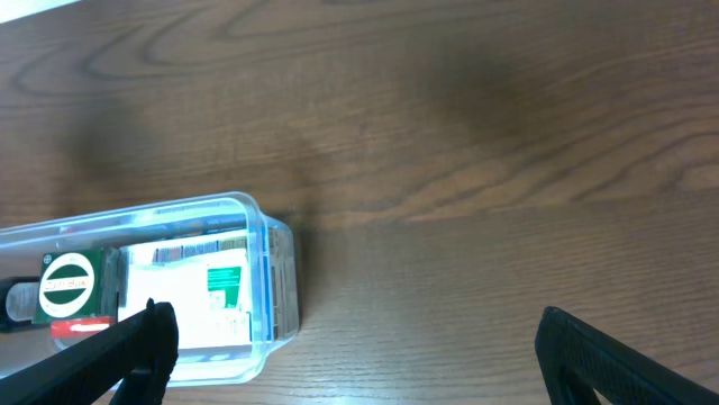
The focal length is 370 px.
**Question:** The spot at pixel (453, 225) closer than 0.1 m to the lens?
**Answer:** no

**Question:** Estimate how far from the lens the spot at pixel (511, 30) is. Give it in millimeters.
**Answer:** 345 mm

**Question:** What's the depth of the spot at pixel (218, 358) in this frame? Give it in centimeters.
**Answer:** 30.0 cm

